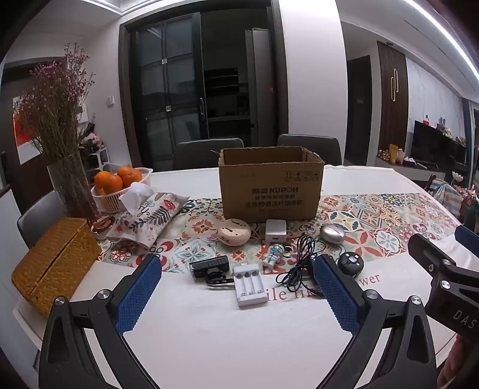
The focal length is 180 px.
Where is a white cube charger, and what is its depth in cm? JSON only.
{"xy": [275, 234], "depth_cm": 36.5}
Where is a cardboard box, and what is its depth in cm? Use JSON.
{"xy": [265, 182], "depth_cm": 37.8}
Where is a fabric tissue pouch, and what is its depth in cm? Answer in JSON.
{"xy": [142, 227], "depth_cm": 35.8}
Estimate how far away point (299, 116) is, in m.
1.386
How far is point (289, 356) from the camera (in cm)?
17.3
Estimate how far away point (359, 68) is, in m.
1.990
